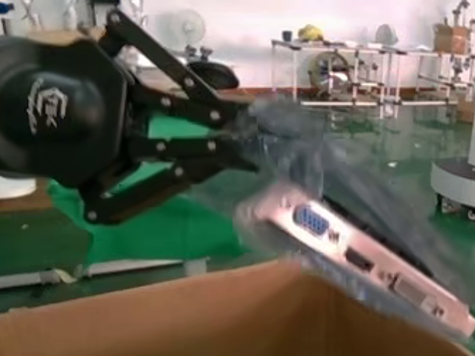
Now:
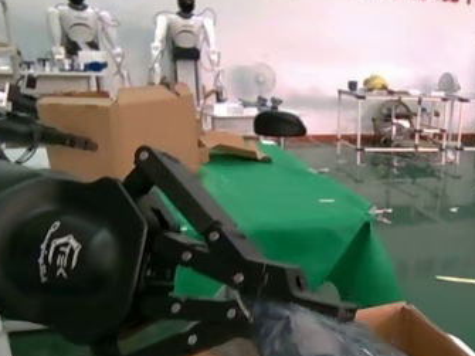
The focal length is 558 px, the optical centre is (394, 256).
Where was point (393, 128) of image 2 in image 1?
[330, 81]
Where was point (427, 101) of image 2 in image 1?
[364, 53]
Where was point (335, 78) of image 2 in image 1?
[268, 28]
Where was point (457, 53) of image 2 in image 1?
[394, 3]
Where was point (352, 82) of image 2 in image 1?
[286, 33]
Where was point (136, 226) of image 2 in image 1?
moved
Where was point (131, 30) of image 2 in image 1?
out of view
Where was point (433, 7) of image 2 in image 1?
out of view
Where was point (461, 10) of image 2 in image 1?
out of view
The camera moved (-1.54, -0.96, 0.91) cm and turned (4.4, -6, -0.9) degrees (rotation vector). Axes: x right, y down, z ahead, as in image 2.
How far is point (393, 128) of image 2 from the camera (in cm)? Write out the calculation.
In image 1: (330, 81)
Lens distortion: small
Corrected for the turn = (330, 81) rotated by (-4.4, 6, 0.9) degrees = (392, 127)
Parallax in x = 392 - 393 = -1 px, too small to triangulate
Depth by eye ≈ 568.9 cm
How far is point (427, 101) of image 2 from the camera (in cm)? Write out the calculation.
In image 1: (364, 53)
Lens distortion: small
Corrected for the turn = (364, 53) rotated by (-4.4, 6, 0.9) degrees = (425, 100)
Parallax in x = 425 - 427 = -2 px, too small to triangulate
Depth by eye ≈ 584.6 cm
